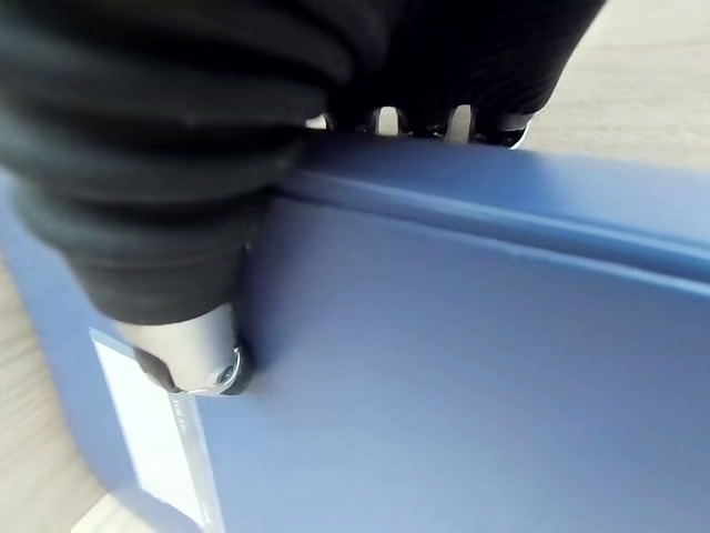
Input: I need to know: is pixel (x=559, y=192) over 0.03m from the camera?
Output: Yep
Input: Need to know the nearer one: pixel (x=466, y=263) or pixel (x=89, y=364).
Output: Pixel (x=466, y=263)
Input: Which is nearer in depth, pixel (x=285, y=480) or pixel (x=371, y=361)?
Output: Pixel (x=371, y=361)
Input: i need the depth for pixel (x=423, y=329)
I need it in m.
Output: Around 0.073m
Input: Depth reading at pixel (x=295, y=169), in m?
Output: Around 0.075m
